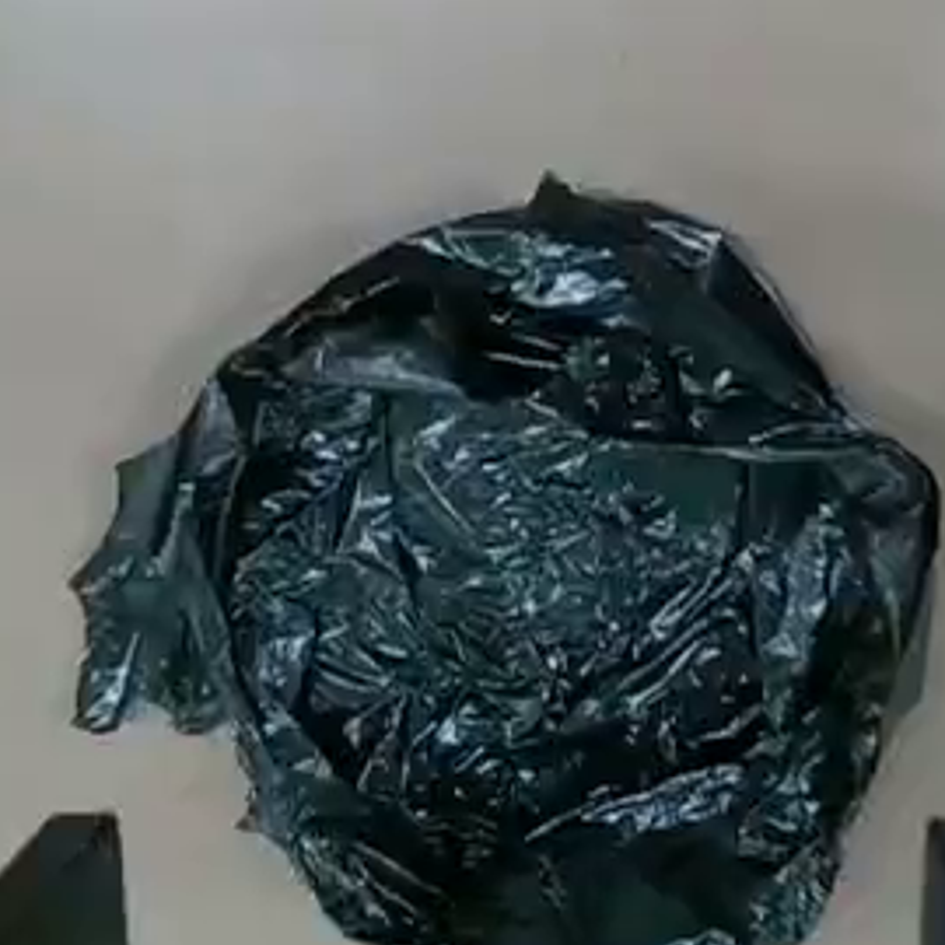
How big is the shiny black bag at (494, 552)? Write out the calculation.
Real size: about 34.0 cm
Edge pixels: (241, 352), (845, 829)
Apparent size = sqrt((845 - 241)^2 + (829 - 352)^2) = 770 px
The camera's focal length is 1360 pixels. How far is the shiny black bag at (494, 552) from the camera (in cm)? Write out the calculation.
Distance = focal length * real size / apparent size = 1360 * 34.0 / 770 = 60.1 cm
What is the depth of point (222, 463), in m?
0.587
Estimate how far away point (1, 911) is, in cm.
11.8
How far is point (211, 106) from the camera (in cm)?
58.1
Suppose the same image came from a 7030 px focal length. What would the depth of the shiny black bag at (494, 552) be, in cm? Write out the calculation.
Distance = focal length * real size / apparent size = 7030 * 34.0 / 770 = 310.4 cm
